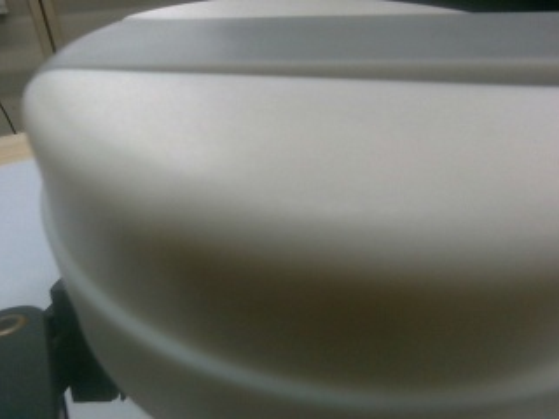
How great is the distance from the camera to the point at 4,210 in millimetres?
224

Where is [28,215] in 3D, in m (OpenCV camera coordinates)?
(-0.150, 0.004, 0.222)

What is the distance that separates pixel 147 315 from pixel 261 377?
0.02 meters

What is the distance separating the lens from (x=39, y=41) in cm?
112.5

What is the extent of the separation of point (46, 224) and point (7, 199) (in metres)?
0.04

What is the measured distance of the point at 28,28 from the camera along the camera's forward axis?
1.09m

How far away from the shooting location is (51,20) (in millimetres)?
1121

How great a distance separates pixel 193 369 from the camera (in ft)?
0.16

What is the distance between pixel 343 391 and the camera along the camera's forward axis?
45 millimetres

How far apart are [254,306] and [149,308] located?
0.01 meters

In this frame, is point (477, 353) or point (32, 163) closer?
point (477, 353)

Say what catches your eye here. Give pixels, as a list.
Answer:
- creamy white lid [338,175]

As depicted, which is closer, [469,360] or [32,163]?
[469,360]

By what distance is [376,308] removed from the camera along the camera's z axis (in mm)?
44

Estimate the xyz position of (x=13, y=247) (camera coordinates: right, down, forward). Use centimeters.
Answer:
(-14.4, 2.0, 20.0)

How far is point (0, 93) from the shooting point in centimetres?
111.7
